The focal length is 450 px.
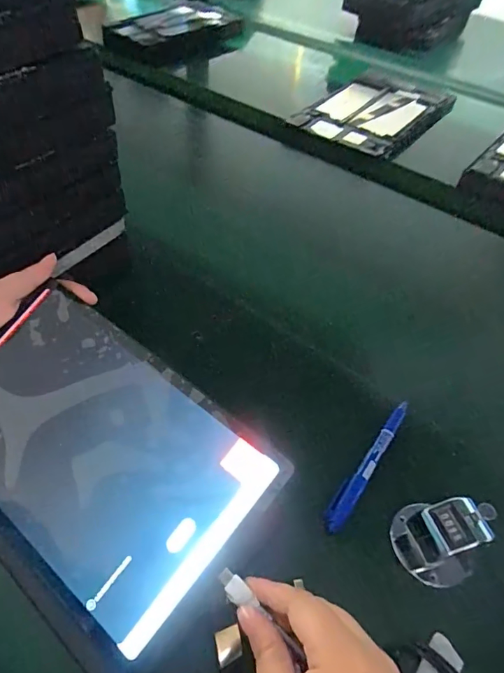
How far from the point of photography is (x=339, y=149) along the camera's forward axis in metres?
0.663

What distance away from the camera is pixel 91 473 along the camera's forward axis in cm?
27.8

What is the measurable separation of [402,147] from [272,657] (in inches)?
26.31

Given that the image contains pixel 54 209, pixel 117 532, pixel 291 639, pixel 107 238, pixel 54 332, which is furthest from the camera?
pixel 107 238

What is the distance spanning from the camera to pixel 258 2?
1151 millimetres

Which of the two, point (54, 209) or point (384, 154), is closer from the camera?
point (54, 209)

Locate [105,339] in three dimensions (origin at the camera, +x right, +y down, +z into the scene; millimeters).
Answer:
(-108, 3, 317)

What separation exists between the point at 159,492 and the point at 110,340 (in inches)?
4.57

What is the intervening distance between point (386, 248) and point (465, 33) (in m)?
0.709

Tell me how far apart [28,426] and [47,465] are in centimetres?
3.3

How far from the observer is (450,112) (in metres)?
0.774

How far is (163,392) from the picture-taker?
11.69 inches

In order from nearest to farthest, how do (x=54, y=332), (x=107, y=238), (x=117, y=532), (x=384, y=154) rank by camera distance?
(x=117, y=532), (x=54, y=332), (x=107, y=238), (x=384, y=154)

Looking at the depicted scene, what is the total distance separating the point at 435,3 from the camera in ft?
2.881

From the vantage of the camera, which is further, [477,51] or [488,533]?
[477,51]

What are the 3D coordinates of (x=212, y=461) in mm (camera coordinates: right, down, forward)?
(-25, 79, 274)

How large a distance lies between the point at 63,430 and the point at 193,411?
9.3 centimetres

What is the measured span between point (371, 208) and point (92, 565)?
1.797 ft

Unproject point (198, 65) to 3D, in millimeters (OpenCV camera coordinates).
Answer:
(-108, -518, 897)

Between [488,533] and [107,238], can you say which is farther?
[107,238]

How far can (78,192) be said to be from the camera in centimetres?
39.5

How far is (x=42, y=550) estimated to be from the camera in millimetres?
263

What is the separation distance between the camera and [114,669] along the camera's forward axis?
0.753ft
